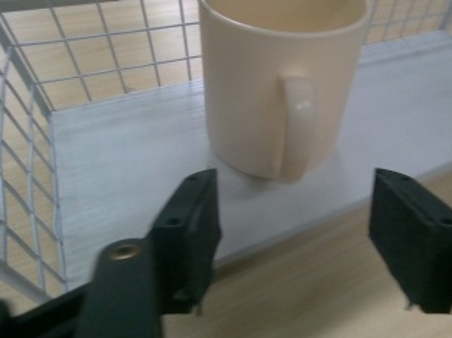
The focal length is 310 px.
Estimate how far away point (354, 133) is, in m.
0.221
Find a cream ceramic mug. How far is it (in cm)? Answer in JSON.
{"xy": [282, 45], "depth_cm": 12.5}
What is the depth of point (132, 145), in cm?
20.2
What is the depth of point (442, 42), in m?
0.330
